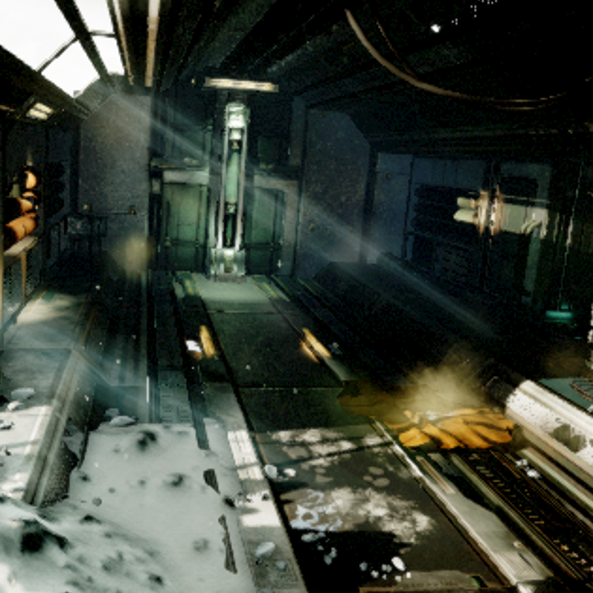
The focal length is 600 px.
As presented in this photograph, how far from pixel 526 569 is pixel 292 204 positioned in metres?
10.8

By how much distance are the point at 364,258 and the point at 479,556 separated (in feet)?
35.4

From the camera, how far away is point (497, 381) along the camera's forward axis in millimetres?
8018

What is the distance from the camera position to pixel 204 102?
13411 millimetres

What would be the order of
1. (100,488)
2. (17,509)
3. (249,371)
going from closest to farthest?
(17,509) → (100,488) → (249,371)

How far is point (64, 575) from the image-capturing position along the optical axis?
11.3 ft

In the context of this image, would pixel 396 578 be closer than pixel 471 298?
Yes

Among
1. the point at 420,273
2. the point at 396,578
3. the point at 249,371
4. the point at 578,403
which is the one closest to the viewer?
the point at 396,578

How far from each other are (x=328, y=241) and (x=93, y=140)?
6.08 metres

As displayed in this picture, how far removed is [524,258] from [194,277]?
276 inches

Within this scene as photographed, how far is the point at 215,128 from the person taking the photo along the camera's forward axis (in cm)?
1359

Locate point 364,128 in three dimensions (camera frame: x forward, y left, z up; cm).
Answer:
(1408, -153, 394)

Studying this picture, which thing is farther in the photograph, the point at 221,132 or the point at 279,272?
the point at 279,272

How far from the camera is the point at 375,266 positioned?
14.9 metres

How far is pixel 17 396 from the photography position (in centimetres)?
546

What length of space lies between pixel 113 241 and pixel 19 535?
10852 mm

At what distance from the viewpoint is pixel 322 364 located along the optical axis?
28.9 feet

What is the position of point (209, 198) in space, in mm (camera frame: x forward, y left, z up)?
(13976, 2082, 2338)

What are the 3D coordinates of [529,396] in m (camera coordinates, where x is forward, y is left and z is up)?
(7.45, -2.66, -1.13)

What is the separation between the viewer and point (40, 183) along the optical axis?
30.1 ft

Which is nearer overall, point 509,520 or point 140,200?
point 509,520

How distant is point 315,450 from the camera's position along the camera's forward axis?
244 inches

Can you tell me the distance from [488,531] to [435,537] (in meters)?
0.44
